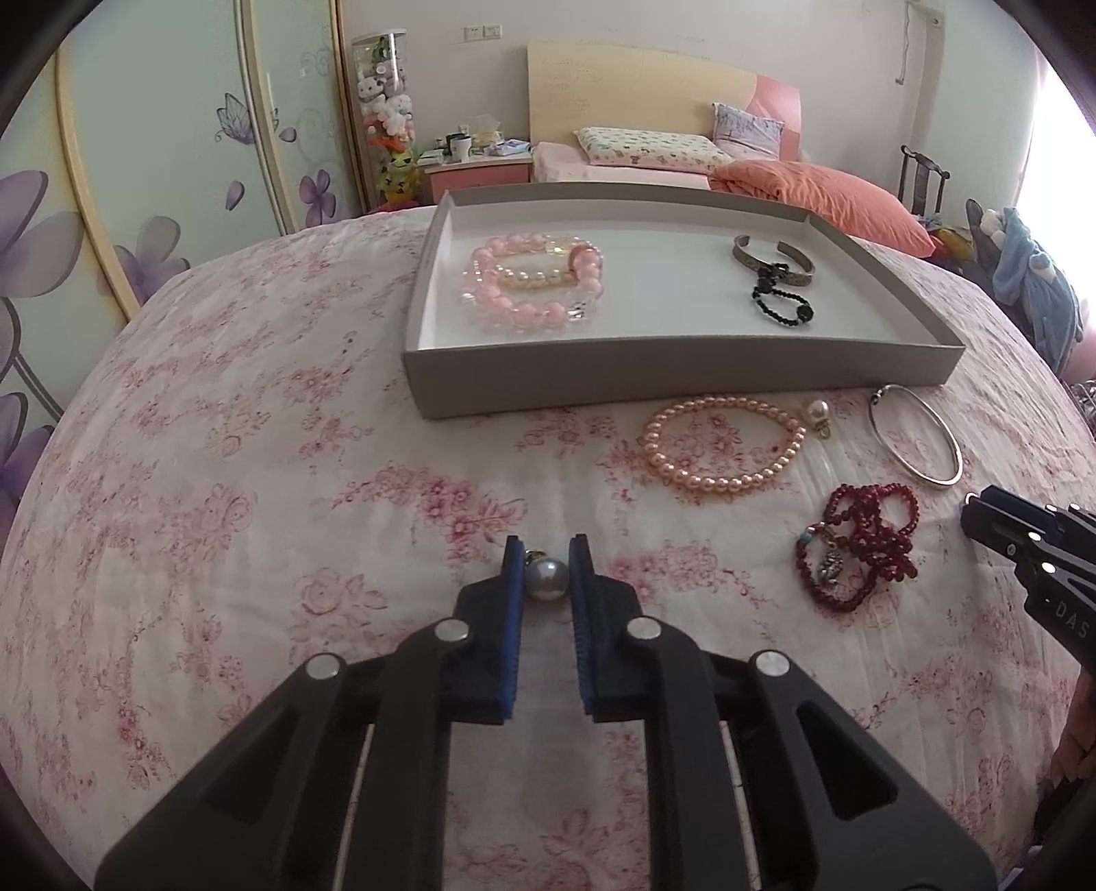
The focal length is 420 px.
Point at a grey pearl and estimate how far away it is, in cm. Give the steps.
Location: (546, 576)
Edges: (546, 556), (546, 600)
Size in the image = 600 - 556 = 44 px
Actual size ≈ 1.3 cm
Distance from the camera = focal length * actual size / size in the image = 420 * 1.3 / 44 = 12.4 cm
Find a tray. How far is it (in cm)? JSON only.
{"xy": [690, 338], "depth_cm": 14.5}
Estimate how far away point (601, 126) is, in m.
1.593
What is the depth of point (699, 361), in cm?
15.5
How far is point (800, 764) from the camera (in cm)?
3.8
